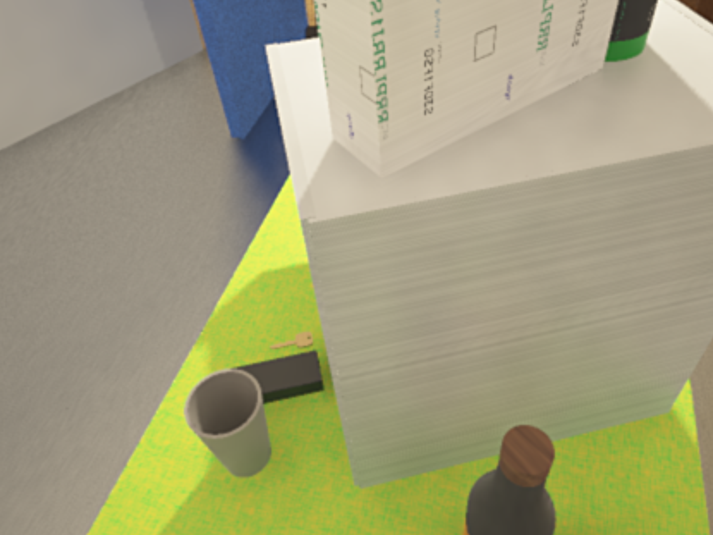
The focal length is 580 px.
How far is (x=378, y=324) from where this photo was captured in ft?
1.272

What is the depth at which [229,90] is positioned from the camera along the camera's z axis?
231.4 centimetres

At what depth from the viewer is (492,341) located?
43.0cm

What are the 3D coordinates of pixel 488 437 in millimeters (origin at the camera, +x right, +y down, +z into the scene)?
(123, 157, 545)

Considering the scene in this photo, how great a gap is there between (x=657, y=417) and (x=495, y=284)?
0.326 m

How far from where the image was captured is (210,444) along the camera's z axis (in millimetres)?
518

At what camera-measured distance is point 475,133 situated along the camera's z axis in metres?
0.355

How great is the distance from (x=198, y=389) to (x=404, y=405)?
0.195 metres

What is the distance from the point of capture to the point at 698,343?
1.632ft

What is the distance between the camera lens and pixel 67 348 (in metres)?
1.801

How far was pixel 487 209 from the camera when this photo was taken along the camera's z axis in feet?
1.085

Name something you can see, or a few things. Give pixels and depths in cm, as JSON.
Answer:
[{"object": "cup", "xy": [227, 412], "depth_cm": 58.2}, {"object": "box", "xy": [287, 375], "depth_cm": 63.3}]

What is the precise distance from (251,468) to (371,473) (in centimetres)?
11.7

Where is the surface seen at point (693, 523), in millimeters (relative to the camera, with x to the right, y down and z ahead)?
(298, 226, 518)

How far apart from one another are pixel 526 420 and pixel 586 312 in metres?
0.152
